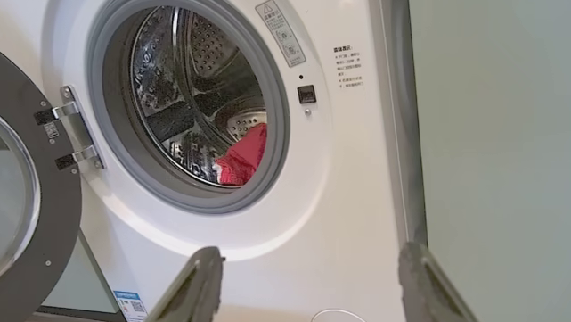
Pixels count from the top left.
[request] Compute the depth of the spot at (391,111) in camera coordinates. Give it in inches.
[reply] The camera is 21 in from the spot at (391,111).
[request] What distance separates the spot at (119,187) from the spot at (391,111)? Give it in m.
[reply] It's about 0.50 m.
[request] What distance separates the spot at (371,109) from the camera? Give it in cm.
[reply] Estimated at 53 cm.
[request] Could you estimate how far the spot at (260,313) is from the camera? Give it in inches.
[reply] I'd say 30 in.
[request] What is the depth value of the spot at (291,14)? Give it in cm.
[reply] Around 53 cm.
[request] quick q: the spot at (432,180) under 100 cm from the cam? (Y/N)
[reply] Y.
